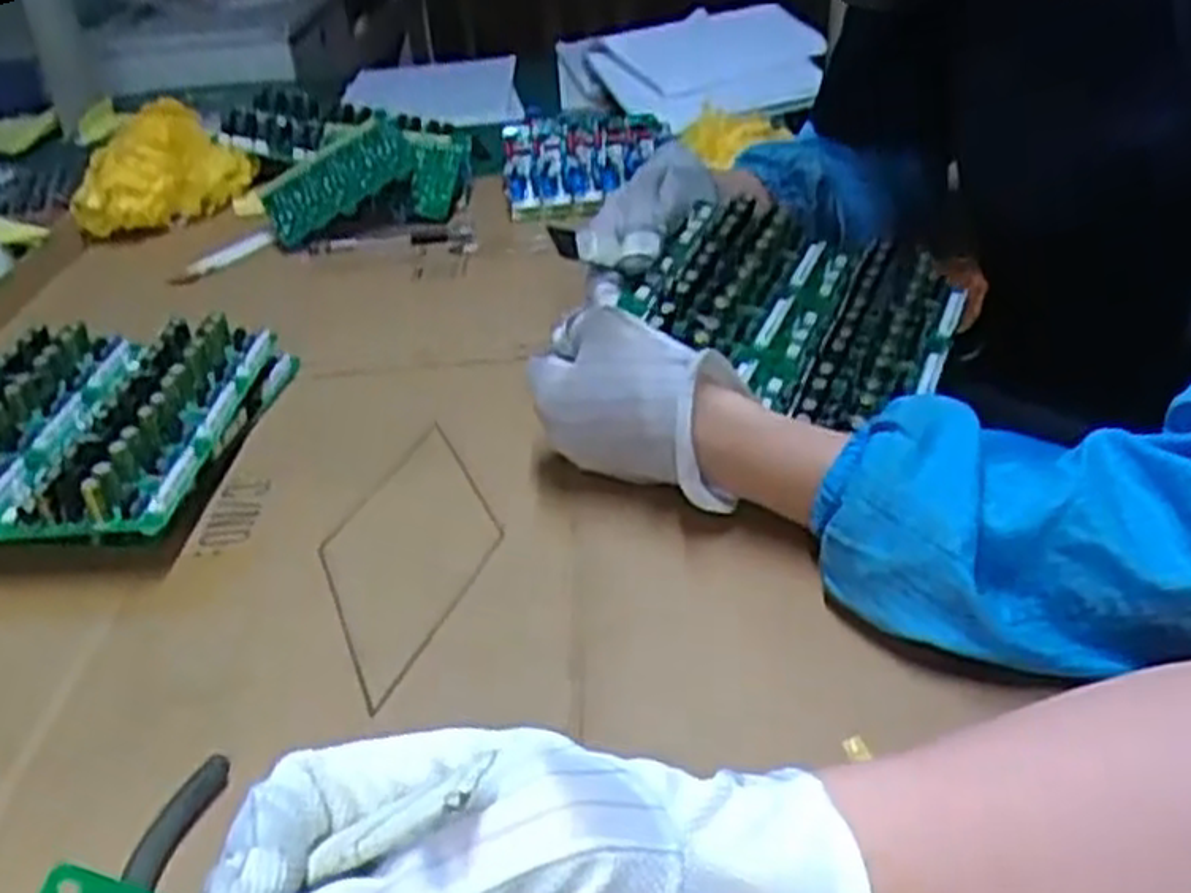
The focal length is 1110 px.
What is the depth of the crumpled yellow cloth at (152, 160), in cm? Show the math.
Edges: (81, 231), (200, 117)
Real span ≈ 14.4 cm
Apparent span = √((200 - 81)² + (231 - 117)²) = 165 px
Depth = focal length × real span / apparent span = 1110 × 14.4 / 165 = 96.9 cm
